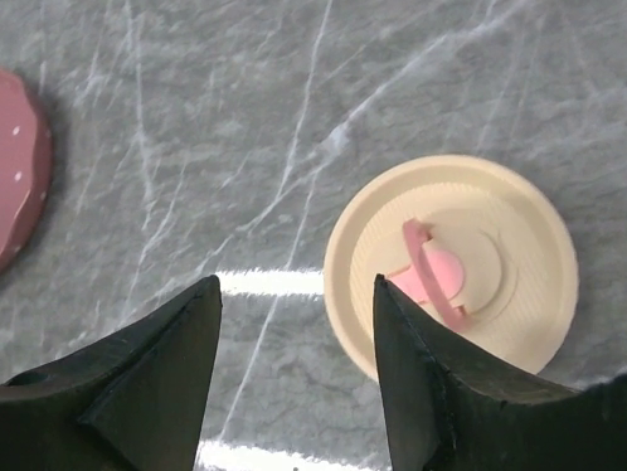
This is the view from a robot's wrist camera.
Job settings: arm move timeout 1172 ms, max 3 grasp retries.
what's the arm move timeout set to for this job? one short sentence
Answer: The arm move timeout is 1172 ms.
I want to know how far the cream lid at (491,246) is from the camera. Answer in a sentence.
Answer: The distance between the lens and the cream lid at (491,246) is 22.1 cm.
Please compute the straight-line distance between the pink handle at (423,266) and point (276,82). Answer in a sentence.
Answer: The 3D distance between the pink handle at (423,266) and point (276,82) comes to 16.5 cm.
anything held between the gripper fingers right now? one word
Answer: Nothing
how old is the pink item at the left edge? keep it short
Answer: can't tell from a photo
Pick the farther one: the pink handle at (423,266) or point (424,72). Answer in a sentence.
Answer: In this photo, of the pink handle at (423,266) and point (424,72), the more distant one is point (424,72).
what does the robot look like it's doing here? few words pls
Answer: reaching toward a round cream item
